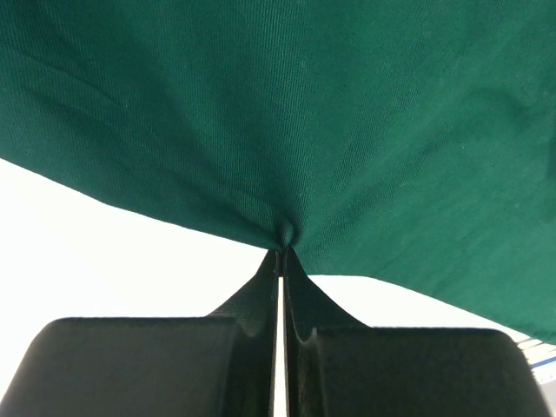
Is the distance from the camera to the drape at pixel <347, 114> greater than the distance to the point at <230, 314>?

yes

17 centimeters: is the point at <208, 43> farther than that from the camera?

no

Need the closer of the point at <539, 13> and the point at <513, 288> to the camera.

the point at <539, 13>

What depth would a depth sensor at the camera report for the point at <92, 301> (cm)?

approximately 17.6 centimeters

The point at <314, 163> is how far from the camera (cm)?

approximately 14.5 centimeters

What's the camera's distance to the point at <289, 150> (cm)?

approximately 13.8 centimeters

